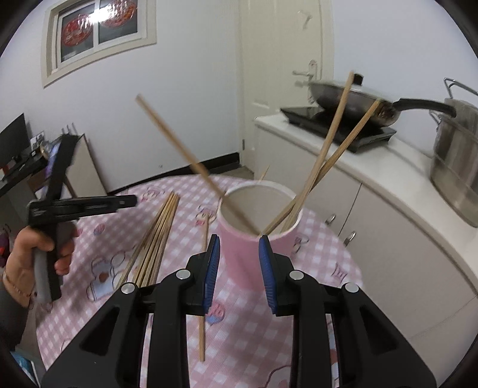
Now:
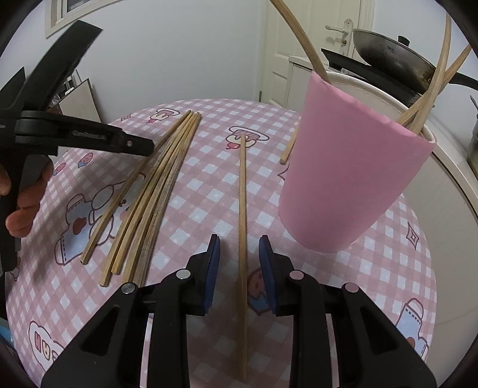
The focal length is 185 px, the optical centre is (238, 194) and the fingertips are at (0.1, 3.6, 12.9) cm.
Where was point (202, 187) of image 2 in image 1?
[180, 253]
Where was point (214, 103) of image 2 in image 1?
[189, 181]
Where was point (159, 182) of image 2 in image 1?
[154, 250]
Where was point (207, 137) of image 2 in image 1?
[183, 215]
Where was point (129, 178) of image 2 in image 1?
[136, 249]
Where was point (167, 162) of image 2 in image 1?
[158, 236]
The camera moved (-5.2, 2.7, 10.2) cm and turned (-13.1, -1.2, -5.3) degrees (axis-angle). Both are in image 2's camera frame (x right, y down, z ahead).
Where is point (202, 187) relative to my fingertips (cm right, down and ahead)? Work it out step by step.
Match in image 1: (180, 253)
Lens distortion: too large to triangulate
Depth ≈ 16.6 cm
Right of the camera = (x - centre x) * depth / focal length = (202 - 238) * 16.6 / 185 = -3.2 cm
Down from the camera = (y - centre y) * depth / focal length = (187 - 194) * 16.6 / 185 = -0.6 cm
From the fingertips = (right, down, depth) - fingertips = (-3.2, -0.6, 16.6) - (0.1, 3.6, 12.9) = (-3.3, -4.2, 3.7) cm
Between the fingers? no
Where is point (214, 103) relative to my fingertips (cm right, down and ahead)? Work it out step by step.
Match in image 1: (189, 181)
Lens distortion: too large to triangulate
Depth ≈ 28.7 cm
Right of the camera ≈ -4.1 cm
Down from the camera ≈ -15.6 cm
From the fingertips = (right, down, depth) - fingertips = (-4.1, -15.6, 28.7) - (0.1, 3.6, 12.9) = (-4.2, -19.2, 15.8) cm
Between the fingers? no
